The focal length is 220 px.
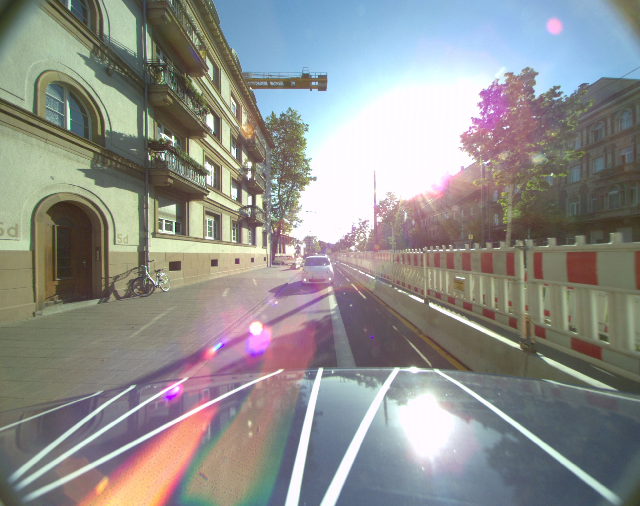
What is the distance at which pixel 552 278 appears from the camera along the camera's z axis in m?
1.90

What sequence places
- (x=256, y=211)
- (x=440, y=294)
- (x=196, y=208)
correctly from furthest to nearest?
(x=256, y=211)
(x=196, y=208)
(x=440, y=294)

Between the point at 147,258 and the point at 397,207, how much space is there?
14770 mm

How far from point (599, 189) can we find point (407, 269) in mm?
32234

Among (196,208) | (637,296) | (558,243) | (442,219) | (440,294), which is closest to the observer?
(637,296)

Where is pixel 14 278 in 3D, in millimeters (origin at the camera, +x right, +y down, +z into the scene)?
(-6710, 506, 4910)

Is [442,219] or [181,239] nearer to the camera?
[181,239]

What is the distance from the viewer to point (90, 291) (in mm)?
6712

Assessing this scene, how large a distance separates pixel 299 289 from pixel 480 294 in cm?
880

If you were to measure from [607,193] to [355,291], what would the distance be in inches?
1202

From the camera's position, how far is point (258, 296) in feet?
29.3

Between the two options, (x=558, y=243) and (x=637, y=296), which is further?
(x=558, y=243)

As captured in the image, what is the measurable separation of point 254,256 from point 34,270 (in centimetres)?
1596

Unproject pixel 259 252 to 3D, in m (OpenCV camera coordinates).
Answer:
(-6.26, -0.29, 22.88)

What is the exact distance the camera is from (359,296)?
29.3 ft

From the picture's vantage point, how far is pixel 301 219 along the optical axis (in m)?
35.8

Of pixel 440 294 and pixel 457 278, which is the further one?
pixel 440 294

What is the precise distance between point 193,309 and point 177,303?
128 cm

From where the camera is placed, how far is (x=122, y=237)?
24.7 feet

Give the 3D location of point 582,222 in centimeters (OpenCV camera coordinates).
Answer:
(2824, -359, 2426)

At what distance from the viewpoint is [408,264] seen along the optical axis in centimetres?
519

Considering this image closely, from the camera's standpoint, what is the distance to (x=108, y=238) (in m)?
7.07

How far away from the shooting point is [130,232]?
784 centimetres
